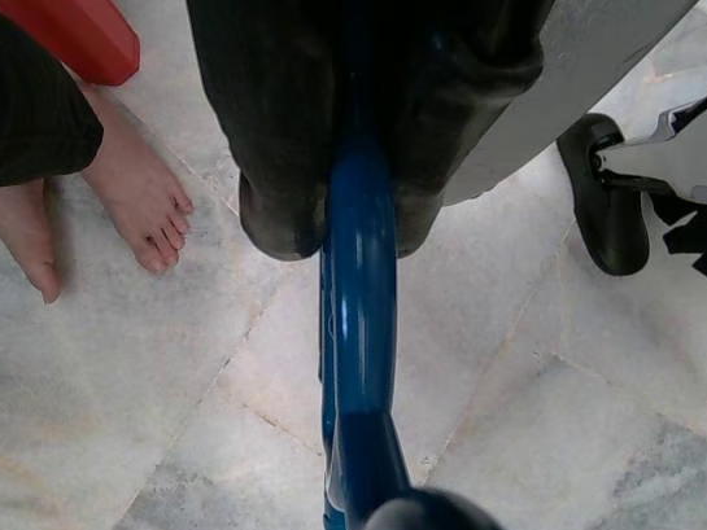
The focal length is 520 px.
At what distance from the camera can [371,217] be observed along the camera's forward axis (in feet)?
0.214

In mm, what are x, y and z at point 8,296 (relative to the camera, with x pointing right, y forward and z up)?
(-413, 596, -37)

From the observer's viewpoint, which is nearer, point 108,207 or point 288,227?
point 288,227

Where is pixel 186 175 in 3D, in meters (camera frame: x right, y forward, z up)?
(-0.200, 0.609, 0.107)

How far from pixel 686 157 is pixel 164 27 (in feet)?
1.841

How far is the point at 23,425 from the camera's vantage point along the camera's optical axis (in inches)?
23.16

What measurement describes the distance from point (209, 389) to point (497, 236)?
0.385m

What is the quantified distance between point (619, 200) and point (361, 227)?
0.617 meters

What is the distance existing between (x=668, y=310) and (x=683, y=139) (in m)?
0.301

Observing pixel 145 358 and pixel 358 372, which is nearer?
pixel 358 372

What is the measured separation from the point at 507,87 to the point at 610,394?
65.4 centimetres

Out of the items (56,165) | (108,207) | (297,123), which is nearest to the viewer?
(297,123)

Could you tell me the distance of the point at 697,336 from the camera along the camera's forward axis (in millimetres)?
642

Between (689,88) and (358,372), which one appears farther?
(689,88)

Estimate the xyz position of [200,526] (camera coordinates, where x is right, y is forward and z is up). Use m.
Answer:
(-0.180, 0.589, -0.307)

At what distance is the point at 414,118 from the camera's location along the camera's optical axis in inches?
2.47

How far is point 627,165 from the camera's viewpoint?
0.522m

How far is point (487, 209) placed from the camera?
618mm

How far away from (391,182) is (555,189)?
0.610 m

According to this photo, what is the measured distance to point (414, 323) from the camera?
2.000 ft

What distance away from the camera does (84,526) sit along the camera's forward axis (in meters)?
0.583

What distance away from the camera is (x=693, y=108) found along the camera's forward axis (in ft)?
1.352

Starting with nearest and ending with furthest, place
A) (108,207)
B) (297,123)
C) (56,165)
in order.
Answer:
(297,123) < (56,165) < (108,207)
